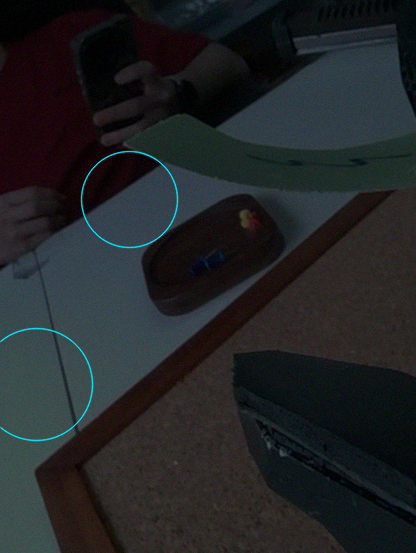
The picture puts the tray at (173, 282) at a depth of 35.0 centimetres.
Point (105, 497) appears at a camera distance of 23.4 centimetres.
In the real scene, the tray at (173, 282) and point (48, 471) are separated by 13.3 centimetres, point to point.
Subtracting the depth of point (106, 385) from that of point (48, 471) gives -5.2 centimetres.
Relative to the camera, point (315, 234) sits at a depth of 30.4 centimetres.
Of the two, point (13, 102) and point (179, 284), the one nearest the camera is point (179, 284).
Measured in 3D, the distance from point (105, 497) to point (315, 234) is 16.6 centimetres.
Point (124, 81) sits 60.7 centimetres from the camera.
